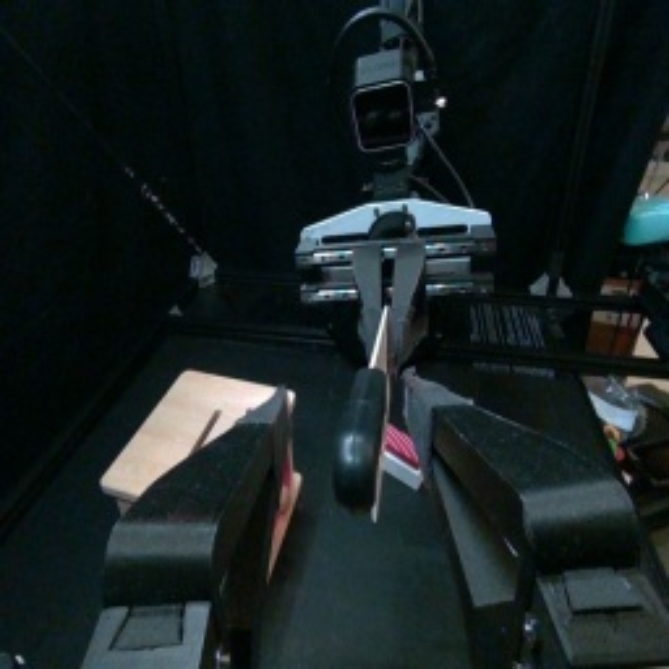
**Question:** Where along the depth axis is the point at <317, 364>, counting from the camera? Reply in plain English.
**Answer:** Maybe 0.708 m.

**Question:** Can you tell how far the point at <510, 252> is from the camera? Reply in plain English.
**Answer:** It's about 0.840 m away.

**Question:** Can you tell how far the point at <100, 270> is from the camera? Reply in plain English.
**Answer:** It's about 0.635 m away.

**Question:** Distance of the point at <505, 147> from the lens? Reply in plain English.
**Answer:** The point at <505, 147> sits about 0.761 m away.

